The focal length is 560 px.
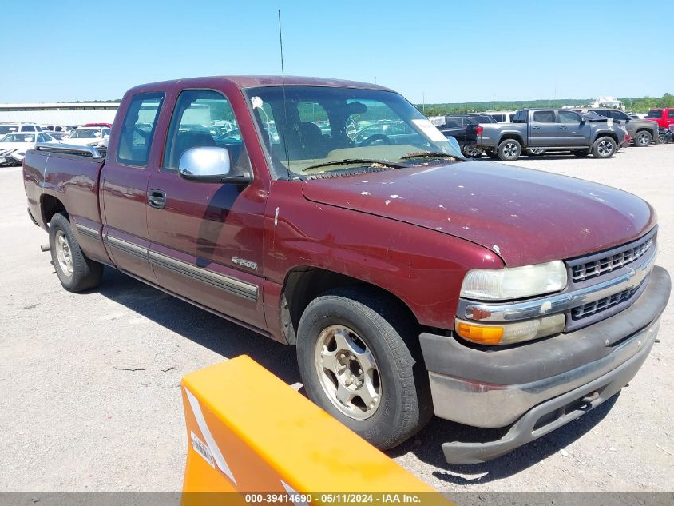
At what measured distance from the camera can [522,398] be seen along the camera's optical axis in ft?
7.47

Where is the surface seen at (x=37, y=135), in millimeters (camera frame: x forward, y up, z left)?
(25880, 5471, 13975)

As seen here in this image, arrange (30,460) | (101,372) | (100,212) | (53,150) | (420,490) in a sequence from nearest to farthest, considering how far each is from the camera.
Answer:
(420,490), (30,460), (101,372), (100,212), (53,150)

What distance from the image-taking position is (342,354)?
287 cm

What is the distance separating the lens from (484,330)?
7.42 feet

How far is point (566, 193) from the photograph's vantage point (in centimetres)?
297

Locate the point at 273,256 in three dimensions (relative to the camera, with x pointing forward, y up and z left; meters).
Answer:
(3.11, -0.02, 0.35)

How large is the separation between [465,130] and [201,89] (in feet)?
60.8

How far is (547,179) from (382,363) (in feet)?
5.24

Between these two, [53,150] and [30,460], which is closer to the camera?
[30,460]

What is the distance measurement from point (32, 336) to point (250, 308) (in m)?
2.42

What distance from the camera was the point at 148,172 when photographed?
4069mm

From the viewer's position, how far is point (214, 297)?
3.65 metres

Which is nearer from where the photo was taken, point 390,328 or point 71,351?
point 390,328

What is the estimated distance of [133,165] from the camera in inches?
168

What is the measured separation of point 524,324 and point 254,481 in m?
1.23

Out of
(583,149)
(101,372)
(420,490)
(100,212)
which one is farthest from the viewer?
(583,149)

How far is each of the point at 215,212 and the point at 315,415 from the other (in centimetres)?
181

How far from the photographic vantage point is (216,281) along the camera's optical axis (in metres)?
3.56

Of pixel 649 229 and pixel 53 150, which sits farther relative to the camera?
pixel 53 150

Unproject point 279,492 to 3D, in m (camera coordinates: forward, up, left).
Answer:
(1.71, -0.74, 0.18)

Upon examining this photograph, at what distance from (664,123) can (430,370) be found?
32.9m

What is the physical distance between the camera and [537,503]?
2.51m
